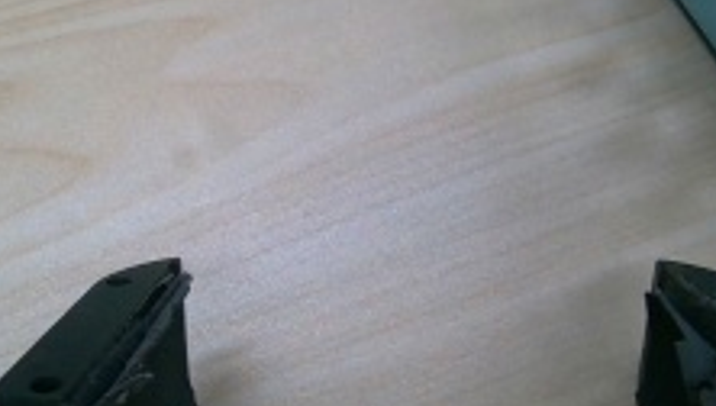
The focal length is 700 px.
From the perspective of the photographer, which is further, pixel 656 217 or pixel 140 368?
pixel 656 217

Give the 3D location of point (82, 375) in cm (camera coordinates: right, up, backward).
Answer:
(-2.7, -1.7, -6.6)

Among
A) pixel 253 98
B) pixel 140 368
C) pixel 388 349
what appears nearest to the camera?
pixel 140 368

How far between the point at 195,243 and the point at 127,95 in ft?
0.119

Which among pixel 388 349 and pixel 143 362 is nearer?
pixel 143 362

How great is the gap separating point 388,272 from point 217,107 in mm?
48

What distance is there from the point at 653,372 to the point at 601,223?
4.2cm

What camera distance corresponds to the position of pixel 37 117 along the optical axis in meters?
0.140

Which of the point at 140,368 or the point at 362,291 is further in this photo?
the point at 362,291

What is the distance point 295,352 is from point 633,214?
2.68 inches

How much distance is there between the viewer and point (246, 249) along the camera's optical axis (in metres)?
0.128

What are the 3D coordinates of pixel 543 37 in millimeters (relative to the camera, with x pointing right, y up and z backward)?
(39, 34, -150)

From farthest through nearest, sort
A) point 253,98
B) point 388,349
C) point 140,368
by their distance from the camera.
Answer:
point 253,98, point 388,349, point 140,368

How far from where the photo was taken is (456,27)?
15.1 cm

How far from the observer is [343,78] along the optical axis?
0.145m

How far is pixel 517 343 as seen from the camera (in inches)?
4.73

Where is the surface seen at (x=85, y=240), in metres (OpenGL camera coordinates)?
(-0.050, -0.007, -0.128)

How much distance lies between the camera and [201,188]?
0.133 m

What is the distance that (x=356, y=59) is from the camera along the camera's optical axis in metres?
0.147

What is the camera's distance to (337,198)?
0.133 meters

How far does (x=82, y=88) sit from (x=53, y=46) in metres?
0.013

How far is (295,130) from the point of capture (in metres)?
0.139

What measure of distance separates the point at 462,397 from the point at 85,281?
0.070m
